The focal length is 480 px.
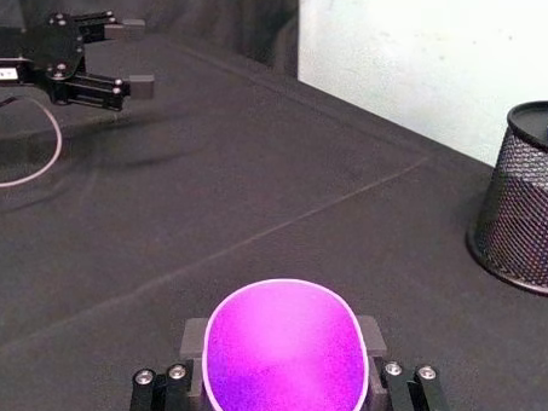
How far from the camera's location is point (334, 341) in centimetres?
16.4

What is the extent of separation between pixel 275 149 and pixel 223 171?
6.7 cm

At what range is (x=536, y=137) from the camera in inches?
10.89

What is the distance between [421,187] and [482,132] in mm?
398

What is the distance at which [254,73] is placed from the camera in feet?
2.161

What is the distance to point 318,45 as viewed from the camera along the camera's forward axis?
100.1cm

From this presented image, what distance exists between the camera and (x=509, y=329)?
0.287 metres

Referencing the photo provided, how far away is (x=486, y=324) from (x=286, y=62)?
2.799ft

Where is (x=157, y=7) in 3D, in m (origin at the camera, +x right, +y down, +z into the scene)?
(-0.204, -0.349, 0.811)

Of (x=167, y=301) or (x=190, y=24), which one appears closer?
(x=167, y=301)

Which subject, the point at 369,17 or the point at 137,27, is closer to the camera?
the point at 137,27

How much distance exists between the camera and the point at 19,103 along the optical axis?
54.9 cm

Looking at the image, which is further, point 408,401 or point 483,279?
point 483,279

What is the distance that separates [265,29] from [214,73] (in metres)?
0.356

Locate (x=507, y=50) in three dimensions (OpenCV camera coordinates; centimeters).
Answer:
(32.6, -21.8, 67.2)

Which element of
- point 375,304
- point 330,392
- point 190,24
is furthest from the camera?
point 190,24

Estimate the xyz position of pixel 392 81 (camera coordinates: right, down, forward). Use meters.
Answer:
(0.214, -0.225, 0.864)

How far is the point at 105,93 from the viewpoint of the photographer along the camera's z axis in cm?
34.1

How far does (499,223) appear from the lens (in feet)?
1.031

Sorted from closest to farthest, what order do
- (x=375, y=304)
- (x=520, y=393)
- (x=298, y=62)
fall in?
(x=520, y=393)
(x=375, y=304)
(x=298, y=62)

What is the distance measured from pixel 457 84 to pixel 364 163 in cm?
39.9

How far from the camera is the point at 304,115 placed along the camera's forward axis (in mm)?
541

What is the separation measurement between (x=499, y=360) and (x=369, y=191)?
176 millimetres
